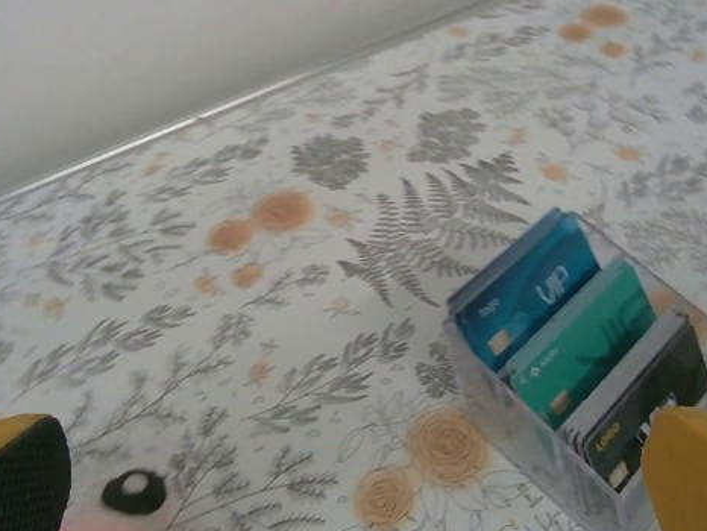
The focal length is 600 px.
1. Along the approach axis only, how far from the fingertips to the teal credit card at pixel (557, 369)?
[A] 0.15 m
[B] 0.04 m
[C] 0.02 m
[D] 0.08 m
A
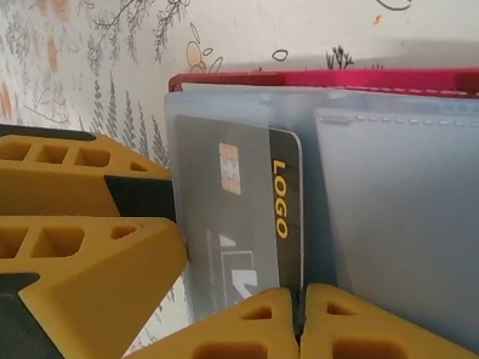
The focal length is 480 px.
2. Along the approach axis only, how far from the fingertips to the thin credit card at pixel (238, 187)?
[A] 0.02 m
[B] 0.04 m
A
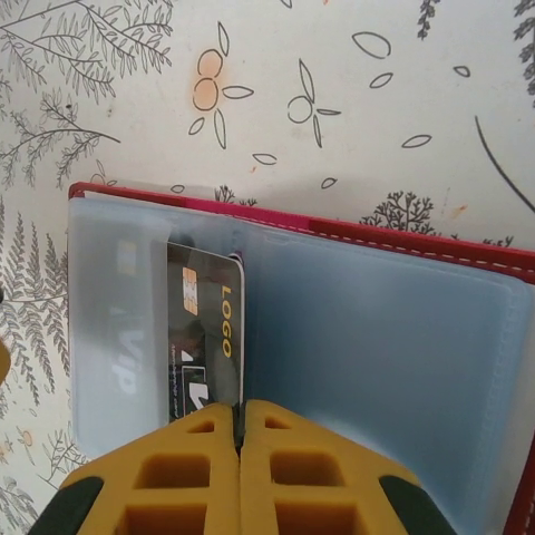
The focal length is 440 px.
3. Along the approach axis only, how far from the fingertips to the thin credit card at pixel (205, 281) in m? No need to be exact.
0.02 m
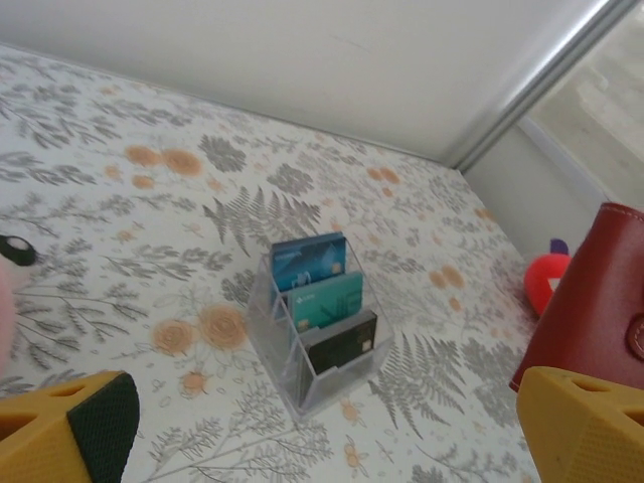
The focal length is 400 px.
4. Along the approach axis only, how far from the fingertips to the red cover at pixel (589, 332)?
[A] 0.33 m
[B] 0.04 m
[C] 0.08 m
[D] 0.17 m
C
